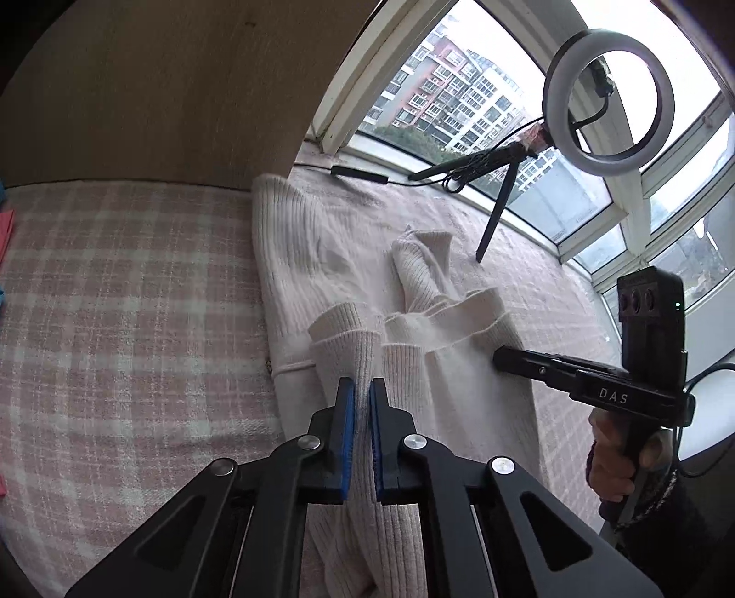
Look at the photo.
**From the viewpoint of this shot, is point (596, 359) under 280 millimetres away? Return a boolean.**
False

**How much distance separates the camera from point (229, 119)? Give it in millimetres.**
Roughly 169 millimetres from the viewpoint.

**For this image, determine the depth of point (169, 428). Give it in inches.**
Estimated at 5.0 inches.

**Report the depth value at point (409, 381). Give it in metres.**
Approximately 0.151 metres.

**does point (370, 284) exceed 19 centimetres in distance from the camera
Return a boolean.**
True

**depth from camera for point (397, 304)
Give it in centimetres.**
25.7 centimetres from the camera.

